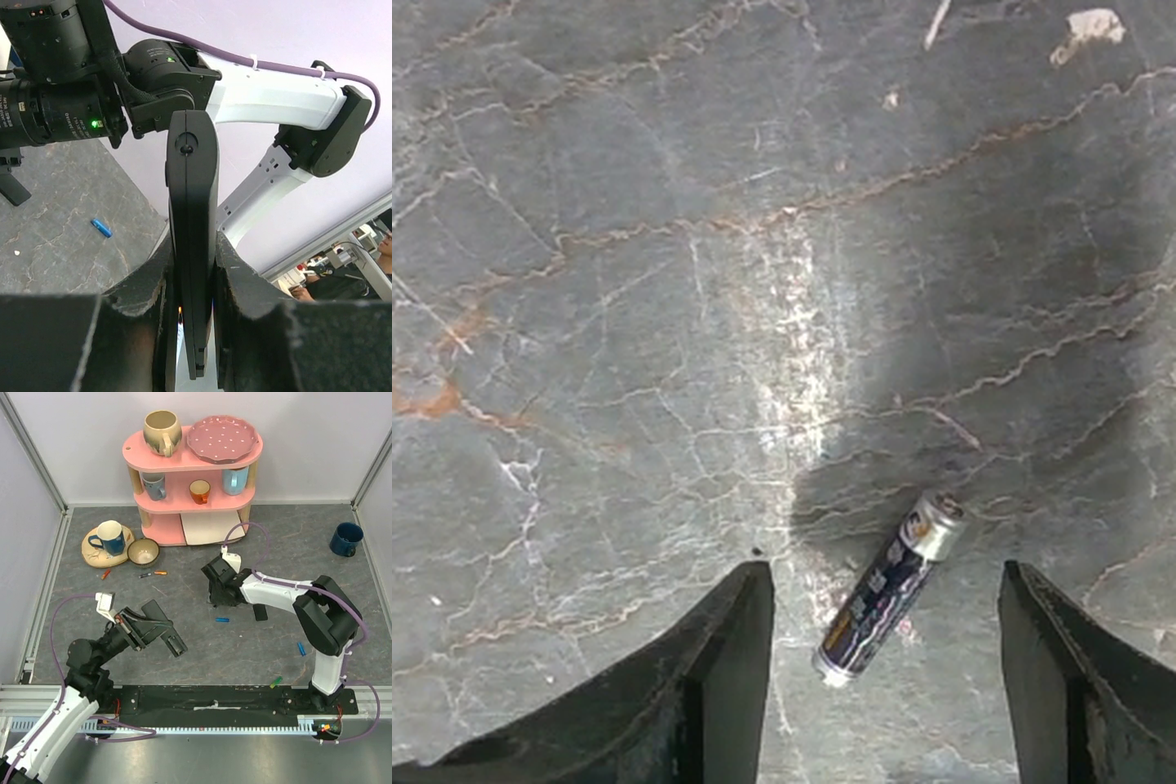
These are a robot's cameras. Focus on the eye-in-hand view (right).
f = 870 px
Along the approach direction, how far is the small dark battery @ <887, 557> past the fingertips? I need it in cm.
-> 0.6 cm
